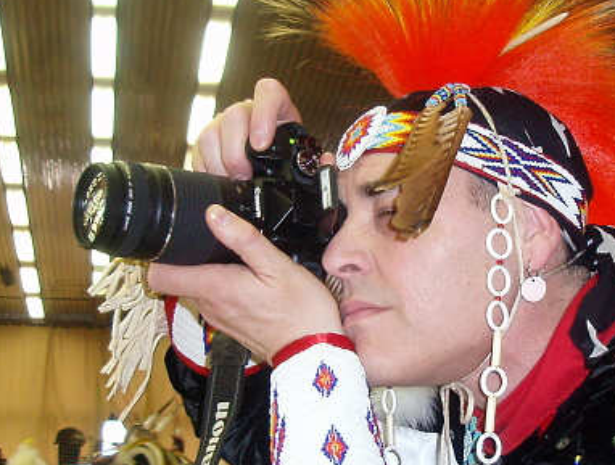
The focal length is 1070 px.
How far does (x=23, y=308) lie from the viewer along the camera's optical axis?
13713 millimetres

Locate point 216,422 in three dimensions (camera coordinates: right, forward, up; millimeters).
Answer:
(-103, 1235, -217)

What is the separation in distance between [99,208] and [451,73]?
48cm

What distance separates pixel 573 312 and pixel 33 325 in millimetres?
13670

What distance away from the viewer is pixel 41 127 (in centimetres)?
874

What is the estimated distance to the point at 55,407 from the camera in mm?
13936

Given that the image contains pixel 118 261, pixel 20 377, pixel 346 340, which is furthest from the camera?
pixel 20 377

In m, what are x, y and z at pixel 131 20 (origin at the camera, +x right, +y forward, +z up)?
(-1.14, 7.13, 1.39)

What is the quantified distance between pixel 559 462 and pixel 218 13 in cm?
626

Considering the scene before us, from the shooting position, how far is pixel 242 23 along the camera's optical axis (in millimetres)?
6979

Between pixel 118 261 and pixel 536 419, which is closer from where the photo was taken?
pixel 536 419

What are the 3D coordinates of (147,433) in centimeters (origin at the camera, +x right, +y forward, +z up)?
(-75, 509, -94)

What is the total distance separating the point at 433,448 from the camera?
1418 mm

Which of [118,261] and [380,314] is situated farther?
[118,261]

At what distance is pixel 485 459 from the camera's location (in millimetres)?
1072

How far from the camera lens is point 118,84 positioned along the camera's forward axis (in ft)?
26.2

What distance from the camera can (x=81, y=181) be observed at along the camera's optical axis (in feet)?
3.69

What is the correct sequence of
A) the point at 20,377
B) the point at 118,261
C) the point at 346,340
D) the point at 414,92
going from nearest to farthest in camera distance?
the point at 346,340
the point at 414,92
the point at 118,261
the point at 20,377

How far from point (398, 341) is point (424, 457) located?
336 mm

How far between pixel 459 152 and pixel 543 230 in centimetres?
13

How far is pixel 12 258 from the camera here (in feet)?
39.3

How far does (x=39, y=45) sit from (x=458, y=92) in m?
6.68

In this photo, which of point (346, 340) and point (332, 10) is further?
point (332, 10)
